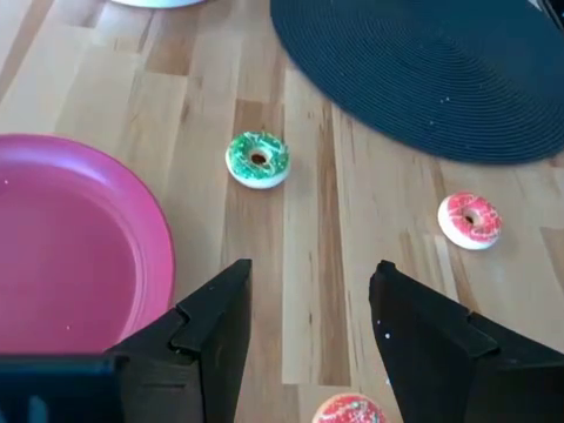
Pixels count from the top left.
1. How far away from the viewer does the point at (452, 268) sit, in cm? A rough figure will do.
29
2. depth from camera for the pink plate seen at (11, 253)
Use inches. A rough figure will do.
9
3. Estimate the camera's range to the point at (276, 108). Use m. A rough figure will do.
0.34
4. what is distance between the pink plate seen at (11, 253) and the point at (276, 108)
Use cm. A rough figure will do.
23
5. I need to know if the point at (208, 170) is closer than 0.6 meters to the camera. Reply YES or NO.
YES
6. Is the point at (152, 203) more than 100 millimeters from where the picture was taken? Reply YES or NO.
YES
